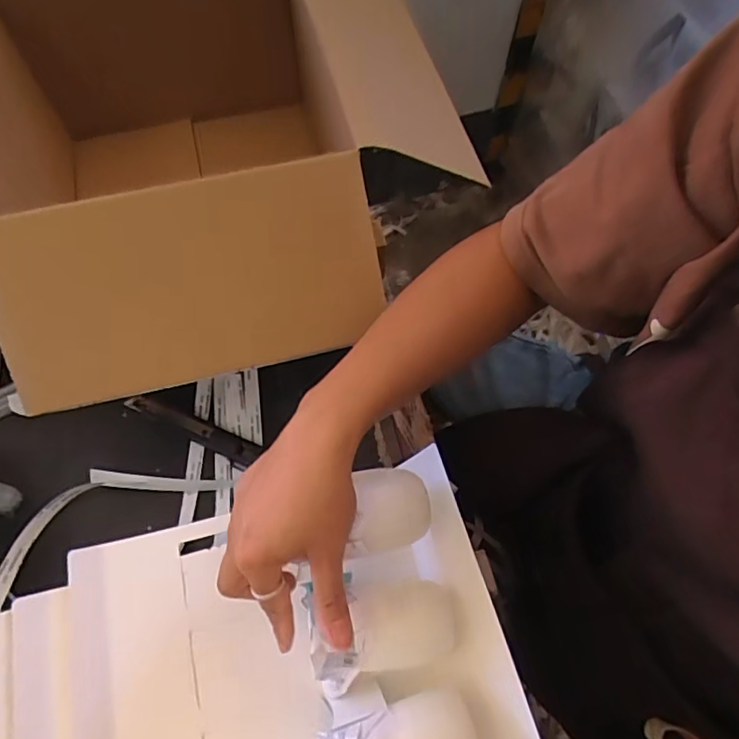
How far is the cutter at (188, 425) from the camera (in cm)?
56.0
